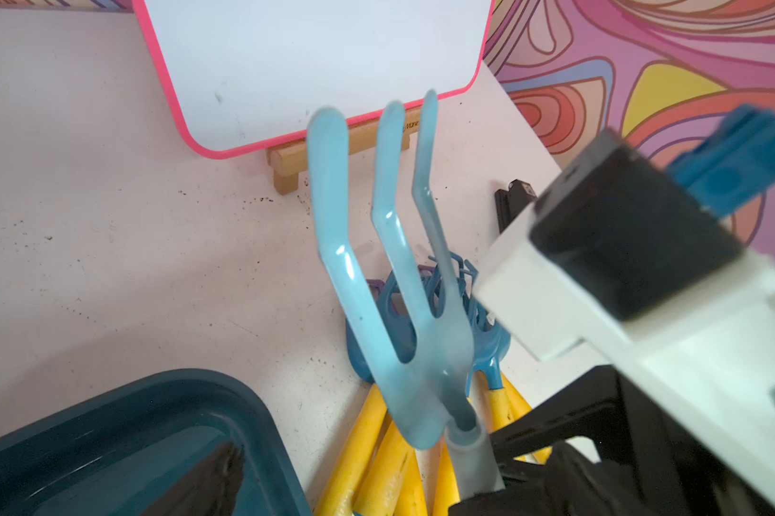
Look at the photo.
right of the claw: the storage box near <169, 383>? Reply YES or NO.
NO
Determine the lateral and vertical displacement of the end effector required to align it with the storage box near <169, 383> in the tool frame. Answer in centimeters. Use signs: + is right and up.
[-11.8, -3.5]
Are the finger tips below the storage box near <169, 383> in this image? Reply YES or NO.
YES
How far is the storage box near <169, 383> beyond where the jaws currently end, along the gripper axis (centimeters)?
6.7
